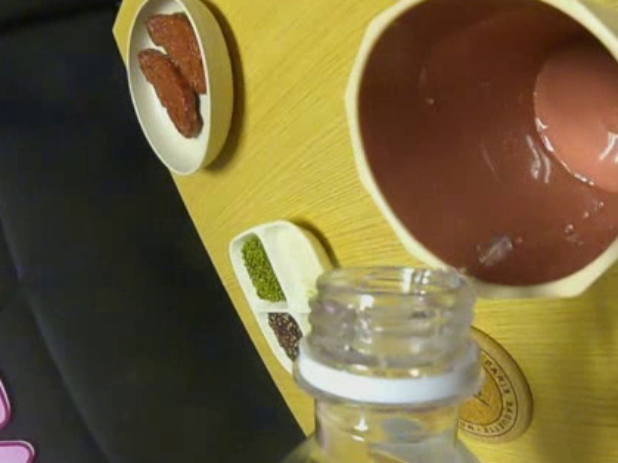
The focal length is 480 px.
How far is the spot at 68,124 from where the picture was taken (m)?
Its depth is about 0.694 metres.
Quick one: depth of the round coaster at 503,392 (m)?
It's roughly 0.254 metres from the lens.
How far from the camera would you say the spot at 196,155 is (m)?
It's 0.440 metres away.
